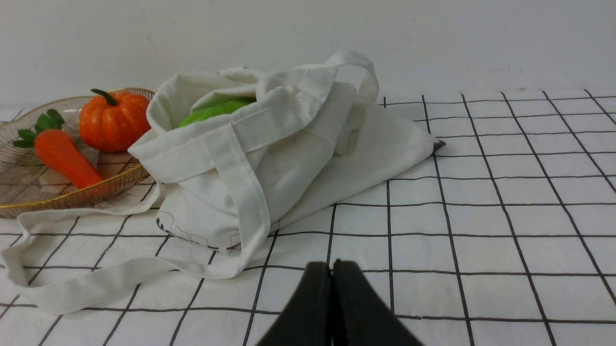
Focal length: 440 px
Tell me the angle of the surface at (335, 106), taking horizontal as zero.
~71 deg

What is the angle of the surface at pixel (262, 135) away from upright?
~32 deg

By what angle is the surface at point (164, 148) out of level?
~72 deg

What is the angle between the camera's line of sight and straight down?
~55 deg

